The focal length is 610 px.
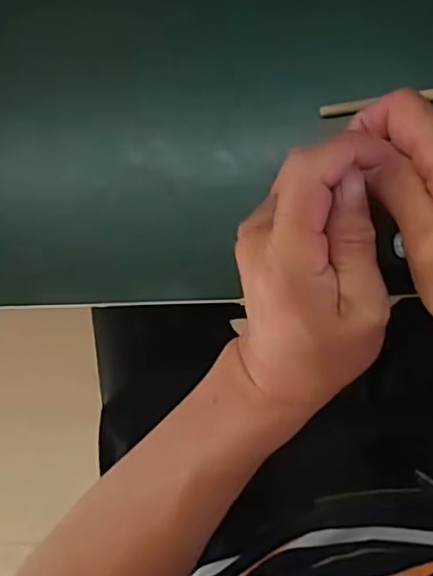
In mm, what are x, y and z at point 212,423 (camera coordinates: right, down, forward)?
(-1, 66, 309)

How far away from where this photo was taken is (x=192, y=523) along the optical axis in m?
0.322

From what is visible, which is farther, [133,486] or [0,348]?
[0,348]

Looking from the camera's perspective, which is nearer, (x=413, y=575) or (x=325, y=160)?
(x=325, y=160)

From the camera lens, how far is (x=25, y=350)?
139.0 cm

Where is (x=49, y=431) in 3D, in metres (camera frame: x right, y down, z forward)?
(-0.369, 0.318, 1.434)

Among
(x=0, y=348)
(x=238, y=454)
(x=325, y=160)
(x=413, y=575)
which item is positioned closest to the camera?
(x=325, y=160)

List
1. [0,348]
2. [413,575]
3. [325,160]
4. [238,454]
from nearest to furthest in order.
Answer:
1. [325,160]
2. [238,454]
3. [413,575]
4. [0,348]

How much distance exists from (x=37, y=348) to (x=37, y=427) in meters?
0.178

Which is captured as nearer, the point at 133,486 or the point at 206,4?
the point at 133,486

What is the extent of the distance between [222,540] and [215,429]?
233mm

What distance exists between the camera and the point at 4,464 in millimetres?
1384

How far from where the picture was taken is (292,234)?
239 millimetres

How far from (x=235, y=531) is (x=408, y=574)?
0.156 metres

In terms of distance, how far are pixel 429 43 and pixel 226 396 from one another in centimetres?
48.8

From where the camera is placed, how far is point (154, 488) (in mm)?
316

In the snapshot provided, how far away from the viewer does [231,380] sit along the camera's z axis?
31.1 cm

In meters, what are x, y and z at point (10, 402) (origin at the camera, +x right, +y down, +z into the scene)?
(-0.438, 0.241, 1.380)

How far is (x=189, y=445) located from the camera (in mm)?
312

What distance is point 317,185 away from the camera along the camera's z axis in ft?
0.764

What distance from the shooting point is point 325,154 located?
233 mm

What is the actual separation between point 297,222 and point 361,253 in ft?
0.119

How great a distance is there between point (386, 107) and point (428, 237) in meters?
0.066
